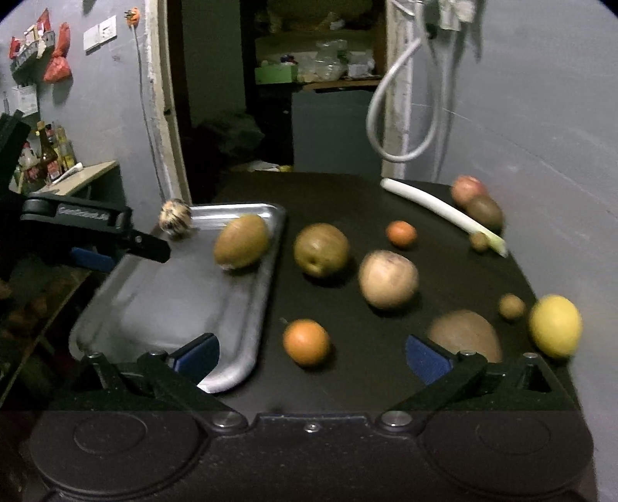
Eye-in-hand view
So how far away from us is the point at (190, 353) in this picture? 10.3 cm
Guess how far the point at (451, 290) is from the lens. 29.4 cm
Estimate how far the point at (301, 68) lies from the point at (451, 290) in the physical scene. 198.5 cm
